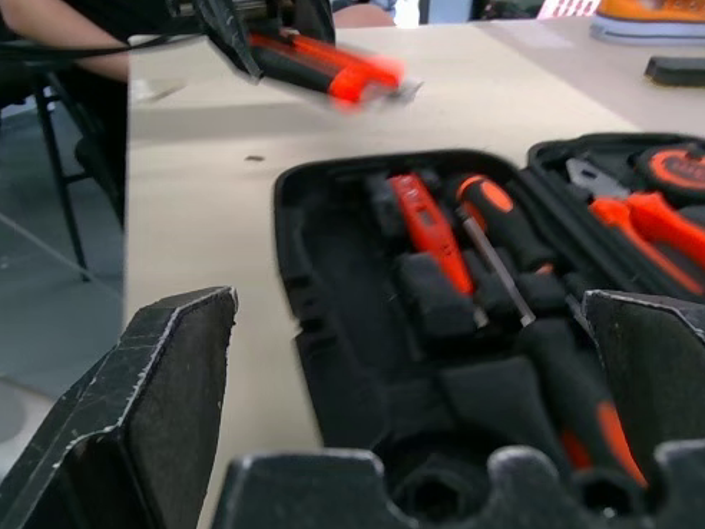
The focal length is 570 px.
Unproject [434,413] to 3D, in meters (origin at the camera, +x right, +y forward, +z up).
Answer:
(0.029, 0.198, -0.053)

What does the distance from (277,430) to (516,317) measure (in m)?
0.110

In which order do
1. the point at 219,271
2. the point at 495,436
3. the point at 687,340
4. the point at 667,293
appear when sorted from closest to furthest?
the point at 687,340 < the point at 495,436 < the point at 667,293 < the point at 219,271

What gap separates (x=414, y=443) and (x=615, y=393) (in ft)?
0.363

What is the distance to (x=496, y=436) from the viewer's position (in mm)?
185

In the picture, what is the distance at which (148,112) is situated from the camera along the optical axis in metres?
0.469

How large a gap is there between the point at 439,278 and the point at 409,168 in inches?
4.21

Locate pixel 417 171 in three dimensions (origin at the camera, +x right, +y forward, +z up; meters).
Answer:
(0.039, 0.336, 0.055)

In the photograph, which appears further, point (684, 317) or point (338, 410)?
point (338, 410)

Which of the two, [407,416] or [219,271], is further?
[219,271]

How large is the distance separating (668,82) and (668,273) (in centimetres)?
36.6

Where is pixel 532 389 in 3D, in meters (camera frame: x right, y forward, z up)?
(0.065, 0.200, -0.045)

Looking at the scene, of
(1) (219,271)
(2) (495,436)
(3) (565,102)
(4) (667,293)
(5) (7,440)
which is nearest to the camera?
(2) (495,436)

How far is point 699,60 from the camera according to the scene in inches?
21.17

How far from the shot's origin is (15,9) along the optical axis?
0.855 meters

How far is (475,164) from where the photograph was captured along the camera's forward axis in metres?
0.343

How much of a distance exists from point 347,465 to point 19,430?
1.278 feet

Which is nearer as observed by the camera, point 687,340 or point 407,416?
point 687,340

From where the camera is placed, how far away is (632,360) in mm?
84

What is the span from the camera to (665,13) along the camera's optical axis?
640 mm

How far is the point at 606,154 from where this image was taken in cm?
35.4

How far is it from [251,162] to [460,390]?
0.797ft

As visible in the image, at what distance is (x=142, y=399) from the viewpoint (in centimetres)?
6.2
